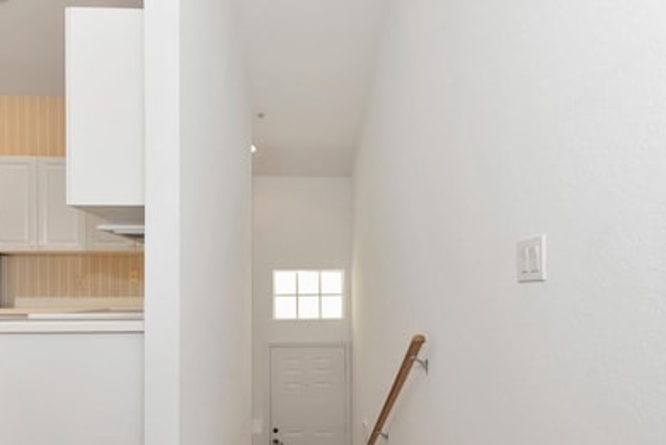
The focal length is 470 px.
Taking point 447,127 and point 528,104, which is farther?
point 447,127

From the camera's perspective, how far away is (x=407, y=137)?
2680 millimetres

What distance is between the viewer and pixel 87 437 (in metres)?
1.61

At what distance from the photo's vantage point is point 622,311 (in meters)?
0.89

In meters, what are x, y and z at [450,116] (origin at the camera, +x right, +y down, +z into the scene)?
(0.47, -0.42, 1.96)

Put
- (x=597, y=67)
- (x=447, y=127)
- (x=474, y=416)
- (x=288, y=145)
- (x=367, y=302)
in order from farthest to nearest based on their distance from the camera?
(x=288, y=145), (x=367, y=302), (x=447, y=127), (x=474, y=416), (x=597, y=67)

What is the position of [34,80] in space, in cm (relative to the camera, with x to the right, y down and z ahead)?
(-263, -122, 418)

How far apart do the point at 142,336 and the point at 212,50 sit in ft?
5.09

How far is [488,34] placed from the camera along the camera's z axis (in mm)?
1602

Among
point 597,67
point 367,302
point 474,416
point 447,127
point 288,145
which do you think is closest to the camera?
point 597,67

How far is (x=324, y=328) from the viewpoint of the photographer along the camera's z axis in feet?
17.5

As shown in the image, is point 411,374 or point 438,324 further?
point 411,374

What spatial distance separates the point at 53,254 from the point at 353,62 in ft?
10.4

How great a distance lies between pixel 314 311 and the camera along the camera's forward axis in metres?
5.38

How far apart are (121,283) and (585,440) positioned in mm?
4175

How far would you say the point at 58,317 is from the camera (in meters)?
1.69

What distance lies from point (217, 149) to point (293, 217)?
292 centimetres

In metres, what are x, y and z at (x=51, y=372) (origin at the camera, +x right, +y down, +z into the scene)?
(-1.03, 0.55, 1.64)

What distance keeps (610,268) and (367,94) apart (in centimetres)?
347

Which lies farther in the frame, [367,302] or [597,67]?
[367,302]

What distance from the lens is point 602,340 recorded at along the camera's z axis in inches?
37.1

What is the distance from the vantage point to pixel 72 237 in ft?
13.2

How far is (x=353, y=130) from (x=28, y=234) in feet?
10.1
